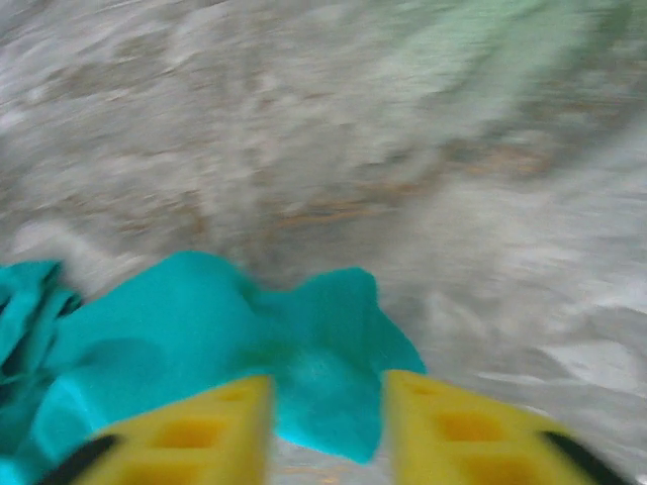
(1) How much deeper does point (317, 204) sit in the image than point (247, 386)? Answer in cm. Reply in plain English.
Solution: The range offset of point (317, 204) beyond point (247, 386) is 13.2 cm.
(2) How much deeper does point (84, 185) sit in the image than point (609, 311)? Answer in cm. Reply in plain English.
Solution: The range offset of point (84, 185) beyond point (609, 311) is 10.8 cm.
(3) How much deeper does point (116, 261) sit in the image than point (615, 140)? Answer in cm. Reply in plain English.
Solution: The range offset of point (116, 261) beyond point (615, 140) is 8.3 cm.
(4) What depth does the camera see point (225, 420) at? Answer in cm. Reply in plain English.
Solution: The camera sees point (225, 420) at a depth of 7.1 cm.
